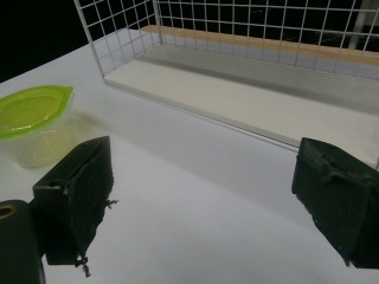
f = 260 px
### Estimate depth: the container near <25, 112>. (in centimeters)
28.4

### Please verify whether the lens is less than 80 cm from pixel <222, 105>.
Yes

### From the camera's point of view, is pixel <148, 185> or pixel <132, 67> farther away?
pixel <132, 67>

### Calculate the distance from pixel <242, 237> to the container near <25, 112>. (in centimeters)
26.5

### Check: pixel <224, 193> nearer than 30 cm to camera?
Yes

